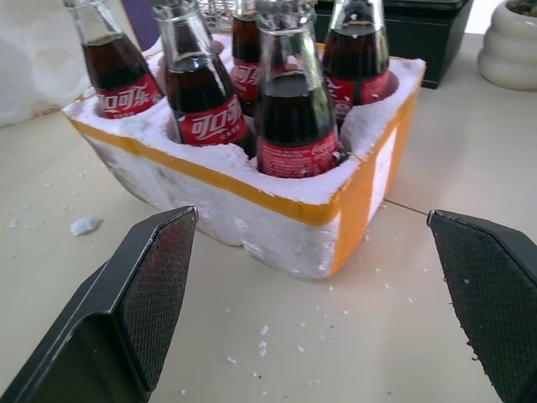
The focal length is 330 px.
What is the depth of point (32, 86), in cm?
46.8
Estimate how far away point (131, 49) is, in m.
0.254
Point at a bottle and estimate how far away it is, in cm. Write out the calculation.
Position in the image: (127, 90)
Endpoints: (86, 61), (134, 45)
Size in pixels = √((134 − 86)² + (61 − 45)²) = 51 px
Physical size ≈ 3.8 cm
Depth = focal length × physical size ÷ size in pixels = 330 × 3.8 ÷ 51 = 24.6 cm
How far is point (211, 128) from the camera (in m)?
0.221
